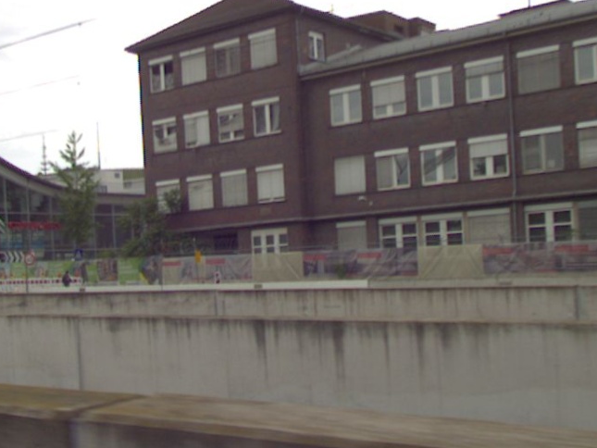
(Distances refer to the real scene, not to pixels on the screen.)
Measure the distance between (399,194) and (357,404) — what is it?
38480 millimetres

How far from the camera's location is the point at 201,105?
56876 mm

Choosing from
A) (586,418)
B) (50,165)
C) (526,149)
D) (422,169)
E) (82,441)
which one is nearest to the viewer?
(586,418)

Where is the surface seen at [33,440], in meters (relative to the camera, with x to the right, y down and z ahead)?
(-4.95, 3.93, 16.61)

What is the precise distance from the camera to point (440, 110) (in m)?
49.4

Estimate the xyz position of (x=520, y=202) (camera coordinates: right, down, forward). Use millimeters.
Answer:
(10631, -960, 46950)

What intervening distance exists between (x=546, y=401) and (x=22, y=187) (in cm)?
6678

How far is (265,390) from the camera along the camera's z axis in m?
13.6

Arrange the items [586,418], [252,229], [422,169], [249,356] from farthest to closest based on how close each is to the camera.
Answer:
[252,229]
[422,169]
[249,356]
[586,418]

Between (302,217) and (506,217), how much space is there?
37.7 feet

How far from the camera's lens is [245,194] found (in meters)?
55.2

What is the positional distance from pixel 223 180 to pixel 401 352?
1744 inches

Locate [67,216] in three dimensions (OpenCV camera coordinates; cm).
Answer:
(-1834, -61, 7152)

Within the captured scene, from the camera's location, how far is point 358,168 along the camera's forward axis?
52213 millimetres

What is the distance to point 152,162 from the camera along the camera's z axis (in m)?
59.2

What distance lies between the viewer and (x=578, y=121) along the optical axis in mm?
45740

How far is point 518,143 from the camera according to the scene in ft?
155

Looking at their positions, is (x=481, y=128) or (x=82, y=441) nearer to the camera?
(x=82, y=441)

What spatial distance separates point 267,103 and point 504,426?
1729 inches

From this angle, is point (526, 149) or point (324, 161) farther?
point (324, 161)

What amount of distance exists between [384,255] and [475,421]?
35.1 meters

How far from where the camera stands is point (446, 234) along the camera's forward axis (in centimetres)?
4944

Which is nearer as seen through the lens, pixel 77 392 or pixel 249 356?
pixel 249 356
